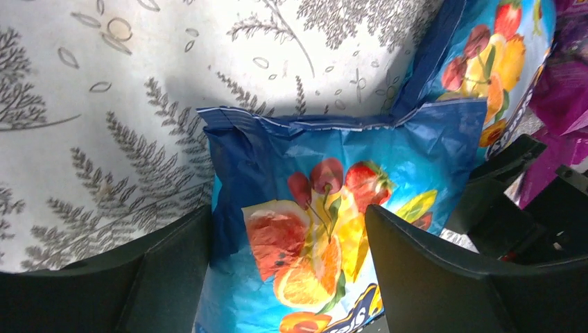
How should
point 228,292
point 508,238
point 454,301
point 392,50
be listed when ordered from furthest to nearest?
1. point 508,238
2. point 392,50
3. point 228,292
4. point 454,301

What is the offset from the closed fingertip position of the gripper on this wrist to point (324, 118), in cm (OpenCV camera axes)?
(1.8, -4.7, 1.7)

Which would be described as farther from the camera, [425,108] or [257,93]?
[425,108]

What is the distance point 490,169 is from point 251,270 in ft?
0.700

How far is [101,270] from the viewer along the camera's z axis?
0.209 ft

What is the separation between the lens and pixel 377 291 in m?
0.198

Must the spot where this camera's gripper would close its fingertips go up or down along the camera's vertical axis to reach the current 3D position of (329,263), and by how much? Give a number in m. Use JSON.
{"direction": "down", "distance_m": 0.028}

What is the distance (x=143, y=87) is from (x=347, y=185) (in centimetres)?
9.9

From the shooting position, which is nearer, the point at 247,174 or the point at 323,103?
the point at 247,174

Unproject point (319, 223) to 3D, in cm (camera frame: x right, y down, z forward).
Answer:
(1.1, 2.4, 13.7)

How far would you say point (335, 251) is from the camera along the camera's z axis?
0.486ft

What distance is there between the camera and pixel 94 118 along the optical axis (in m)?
0.109

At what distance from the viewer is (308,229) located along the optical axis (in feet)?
0.435

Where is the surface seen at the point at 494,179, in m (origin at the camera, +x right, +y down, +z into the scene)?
(0.161, 0.008, 0.239)

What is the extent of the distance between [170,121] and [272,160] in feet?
0.152

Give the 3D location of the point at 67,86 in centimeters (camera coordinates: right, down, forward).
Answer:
(-7.8, -2.9, 10.1)

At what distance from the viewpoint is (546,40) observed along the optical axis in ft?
0.785

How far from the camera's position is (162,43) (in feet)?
0.372

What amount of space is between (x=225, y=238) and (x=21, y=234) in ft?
0.239

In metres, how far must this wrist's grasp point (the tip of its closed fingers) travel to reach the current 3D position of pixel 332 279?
0.042

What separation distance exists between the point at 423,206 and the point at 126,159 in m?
0.166

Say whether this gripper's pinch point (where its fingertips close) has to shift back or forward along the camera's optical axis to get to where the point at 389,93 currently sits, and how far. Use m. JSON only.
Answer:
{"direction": "forward", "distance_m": 0.054}

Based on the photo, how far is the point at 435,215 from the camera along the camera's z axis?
8.02 inches

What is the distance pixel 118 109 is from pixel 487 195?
26.8 centimetres

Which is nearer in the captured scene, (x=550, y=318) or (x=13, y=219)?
(x=550, y=318)

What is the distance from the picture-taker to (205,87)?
0.129 metres

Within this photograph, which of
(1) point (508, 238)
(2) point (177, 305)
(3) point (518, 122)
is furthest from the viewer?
(3) point (518, 122)
